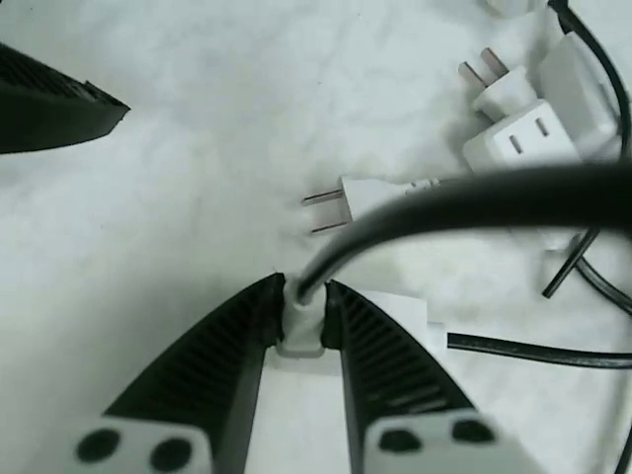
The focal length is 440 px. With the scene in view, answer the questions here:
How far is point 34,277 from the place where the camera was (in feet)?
0.51

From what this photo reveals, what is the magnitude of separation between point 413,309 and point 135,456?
106 millimetres

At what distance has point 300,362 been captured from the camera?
0.501 ft

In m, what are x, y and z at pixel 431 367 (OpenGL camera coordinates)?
(0.022, -0.028, -0.095)

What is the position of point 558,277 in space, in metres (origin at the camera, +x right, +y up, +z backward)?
(0.084, -0.015, -0.161)

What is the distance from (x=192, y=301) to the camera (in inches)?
6.19

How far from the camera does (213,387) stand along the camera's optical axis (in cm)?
9.0

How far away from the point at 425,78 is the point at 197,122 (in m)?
0.10

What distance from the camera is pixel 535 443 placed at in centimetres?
15.2

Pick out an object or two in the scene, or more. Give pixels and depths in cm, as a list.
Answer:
- loose two-prong plug (371, 197): 16.5 cm
- white corded connector (299, 324): 12.5 cm
- outlet socket (521, 145): 15.3 cm

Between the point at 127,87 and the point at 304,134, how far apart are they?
0.07 meters

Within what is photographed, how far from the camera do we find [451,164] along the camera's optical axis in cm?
17.7

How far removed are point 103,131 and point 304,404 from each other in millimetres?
104

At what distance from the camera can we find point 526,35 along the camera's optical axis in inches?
7.74

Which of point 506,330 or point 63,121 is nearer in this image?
point 63,121

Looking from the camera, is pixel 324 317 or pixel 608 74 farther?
pixel 608 74

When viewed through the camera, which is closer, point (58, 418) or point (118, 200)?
point (58, 418)

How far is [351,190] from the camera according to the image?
6.49 inches
